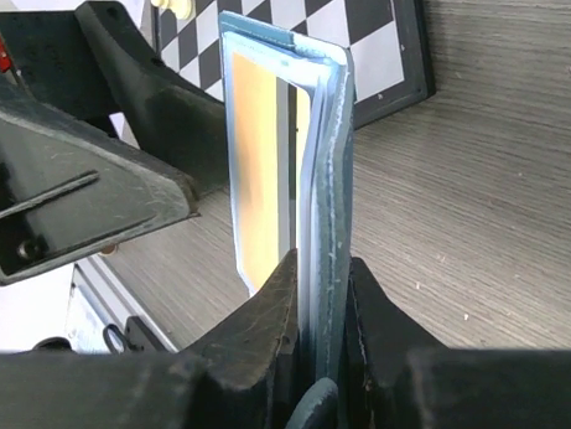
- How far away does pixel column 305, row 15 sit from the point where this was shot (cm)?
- Roughly 35.0 centimeters.
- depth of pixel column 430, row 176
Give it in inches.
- It's 11.5 inches away.
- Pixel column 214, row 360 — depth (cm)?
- Estimated at 7.8 centimeters.
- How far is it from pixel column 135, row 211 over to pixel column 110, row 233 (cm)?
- My estimate is 1.4 centimeters.
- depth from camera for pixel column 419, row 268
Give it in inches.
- Pixel column 419, row 268 sits about 11.7 inches away.
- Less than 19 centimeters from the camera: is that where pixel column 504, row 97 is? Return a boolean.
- False
